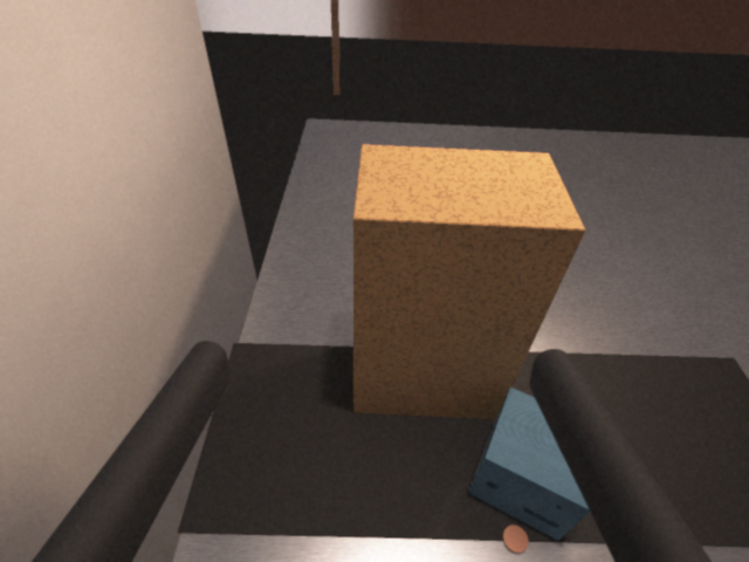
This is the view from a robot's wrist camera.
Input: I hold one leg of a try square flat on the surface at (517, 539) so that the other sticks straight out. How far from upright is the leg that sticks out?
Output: 0 degrees.
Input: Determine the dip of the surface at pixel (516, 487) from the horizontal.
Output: 90 degrees.
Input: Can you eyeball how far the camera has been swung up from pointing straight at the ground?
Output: 45 degrees.
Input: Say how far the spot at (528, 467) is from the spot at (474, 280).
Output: 16.4 cm.
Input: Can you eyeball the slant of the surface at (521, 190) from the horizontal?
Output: 0 degrees.
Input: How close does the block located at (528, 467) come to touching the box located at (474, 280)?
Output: 0.8 cm.
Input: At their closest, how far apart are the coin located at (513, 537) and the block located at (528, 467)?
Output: 0.6 cm.
